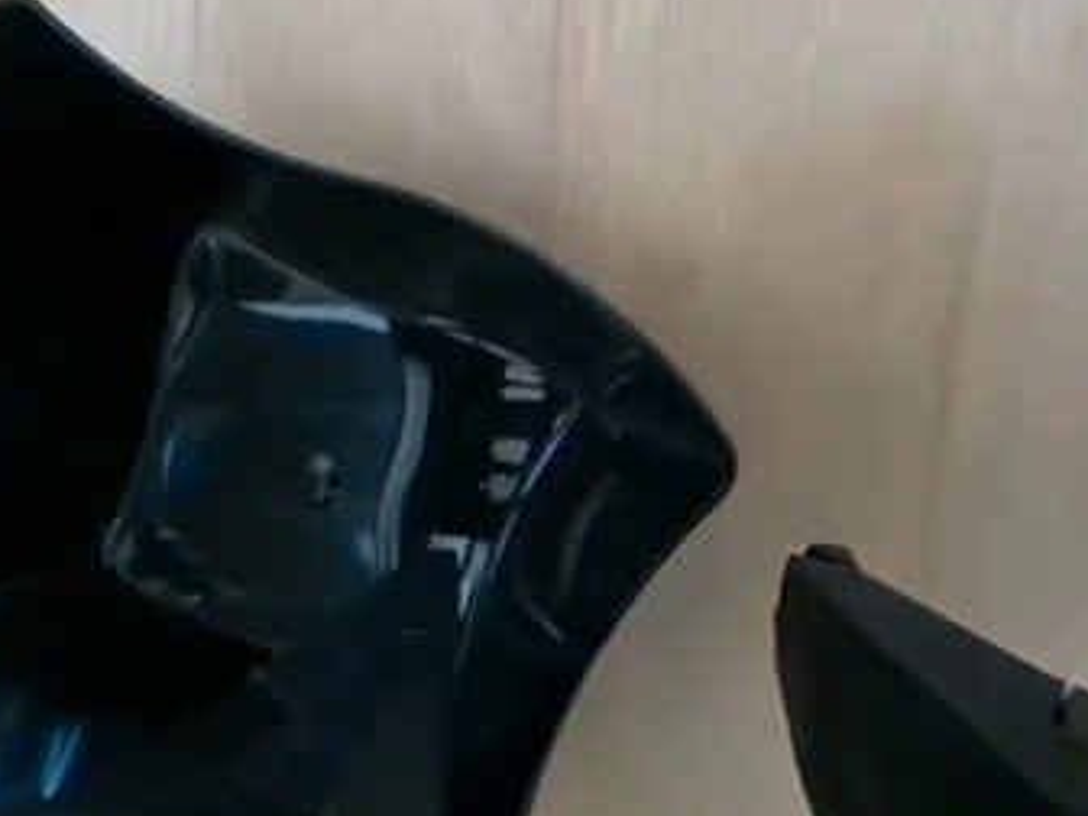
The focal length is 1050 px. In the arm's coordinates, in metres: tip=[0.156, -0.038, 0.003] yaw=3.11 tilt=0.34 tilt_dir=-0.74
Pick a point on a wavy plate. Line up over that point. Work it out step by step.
Wavy plate: at (250, 565)
Spot straight below the gripper: (585, 594)
Offset right in the picture ~ -0.039 m
Offset up in the picture ~ 0.001 m
Picture right, in the arm's axes = (cos(yaw), sin(yaw)) = (cos(3.11), sin(3.11)) = (-1.000, 0.032)
Picture up, in the arm's axes = (-sin(yaw), cos(yaw)) = (-0.032, -1.000)
Move = offset right * picture right + offset up * picture up = -0.039 * (-1.000, 0.032) + 0.001 * (-0.032, -1.000) = (0.039, -0.002) m
Target = tip + move = (0.156, -0.038) + (0.039, -0.002) = (0.195, -0.040) m
Distance to move = sqrt(0.039**2 + (-0.002)**2) = 0.039 m
Lined up already (within 0.02 m)? 0.039 >= 0.02, so no
